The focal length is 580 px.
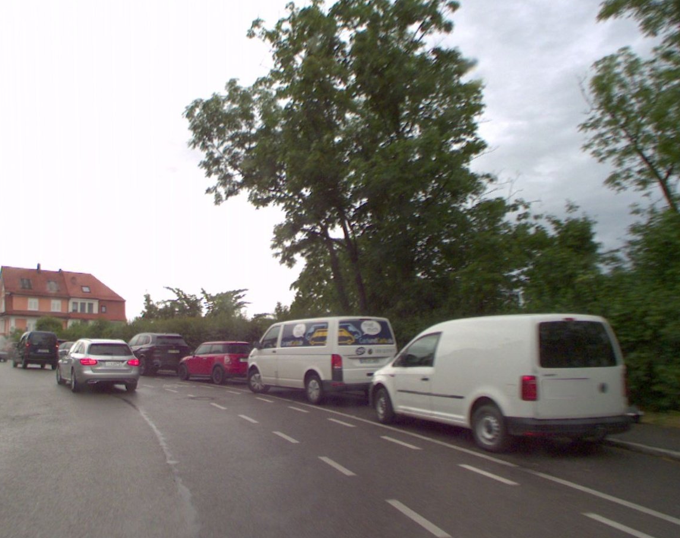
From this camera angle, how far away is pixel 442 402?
8.89 m

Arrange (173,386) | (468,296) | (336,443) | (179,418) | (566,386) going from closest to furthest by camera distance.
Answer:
(566,386)
(336,443)
(179,418)
(468,296)
(173,386)

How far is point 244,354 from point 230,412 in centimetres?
718

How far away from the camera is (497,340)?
27.0ft

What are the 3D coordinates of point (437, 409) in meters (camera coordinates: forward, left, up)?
(8.99, -1.37, -2.10)

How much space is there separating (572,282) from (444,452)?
20.6ft

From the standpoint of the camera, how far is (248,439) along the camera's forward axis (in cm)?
840

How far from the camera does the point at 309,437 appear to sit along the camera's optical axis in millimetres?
8857

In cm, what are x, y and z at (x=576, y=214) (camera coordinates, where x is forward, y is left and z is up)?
(1427, -495, 110)

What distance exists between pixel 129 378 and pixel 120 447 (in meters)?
6.97

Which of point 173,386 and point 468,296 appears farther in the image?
point 173,386

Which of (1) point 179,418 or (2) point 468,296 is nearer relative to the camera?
(1) point 179,418

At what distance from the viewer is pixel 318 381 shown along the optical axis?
13008 millimetres

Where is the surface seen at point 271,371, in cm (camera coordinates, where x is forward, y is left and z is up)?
(1475, 185, -264)

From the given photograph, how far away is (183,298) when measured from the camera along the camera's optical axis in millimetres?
36958

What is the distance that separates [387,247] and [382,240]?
0.98 m

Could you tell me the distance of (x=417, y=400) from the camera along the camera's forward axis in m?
9.45

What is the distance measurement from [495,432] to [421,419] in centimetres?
163

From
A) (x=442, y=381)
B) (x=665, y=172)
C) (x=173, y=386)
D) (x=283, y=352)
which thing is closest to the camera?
(x=442, y=381)

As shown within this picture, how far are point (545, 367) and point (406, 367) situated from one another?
2485 mm

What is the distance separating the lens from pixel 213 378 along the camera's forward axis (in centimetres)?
1845

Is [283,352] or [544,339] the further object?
[283,352]

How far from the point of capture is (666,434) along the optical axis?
9429mm
